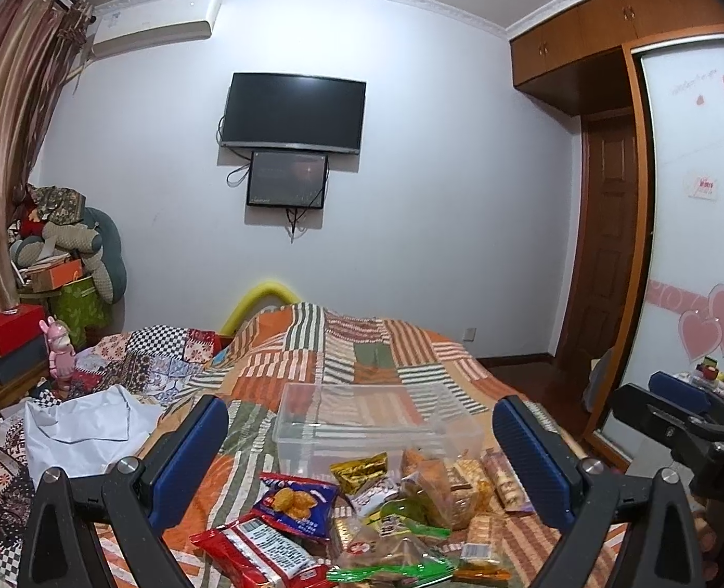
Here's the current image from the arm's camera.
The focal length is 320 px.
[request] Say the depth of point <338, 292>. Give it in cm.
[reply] 179.6 cm.
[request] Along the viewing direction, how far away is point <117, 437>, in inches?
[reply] 19.4 in.
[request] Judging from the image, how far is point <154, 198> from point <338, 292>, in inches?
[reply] 46.9 in.
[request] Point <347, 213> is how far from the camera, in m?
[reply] 1.706 m.
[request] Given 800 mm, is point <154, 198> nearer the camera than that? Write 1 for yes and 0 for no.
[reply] 0
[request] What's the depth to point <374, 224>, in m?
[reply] 1.753 m.
